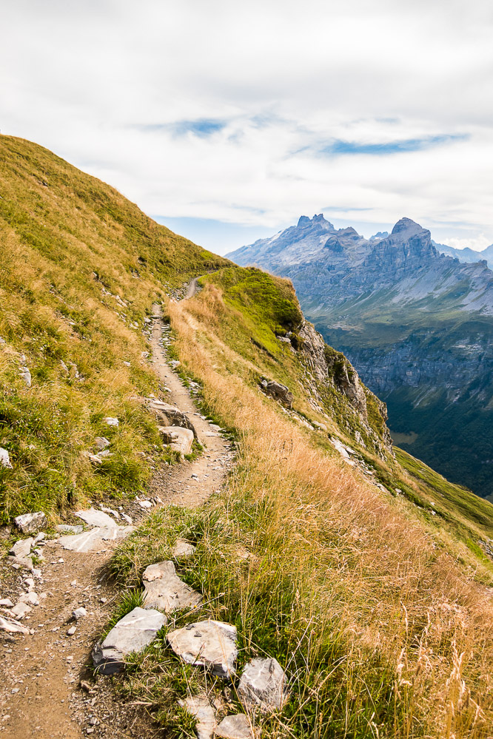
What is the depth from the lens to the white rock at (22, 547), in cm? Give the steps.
Opposite edges: (9, 549), (31, 549)
Real size across the line of sight ≈ 28.0 cm
Size in the image = 31 - 9 = 22 px
Focal length ≈ 340 px
Depth = focal length × real size / size in the image = 340 × 28.0 / 22 = 432.7 cm
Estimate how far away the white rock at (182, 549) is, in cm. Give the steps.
Opposite edges: (172, 548), (195, 548)
Real size across the line of sight ≈ 31.9 cm
Size in the image = 195 - 172 = 23 px
Depth = focal length × real size / size in the image = 340 × 31.9 / 23 = 471.6 cm
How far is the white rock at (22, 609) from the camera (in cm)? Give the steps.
Opposite edges: (13, 616), (27, 603)
Real size across the line of sight ≈ 20.5 cm
Size in the image = √((27 - 13)² + (616 - 603)²) = 19 px
Depth = focal length × real size / size in the image = 340 × 20.5 / 19 = 366.8 cm
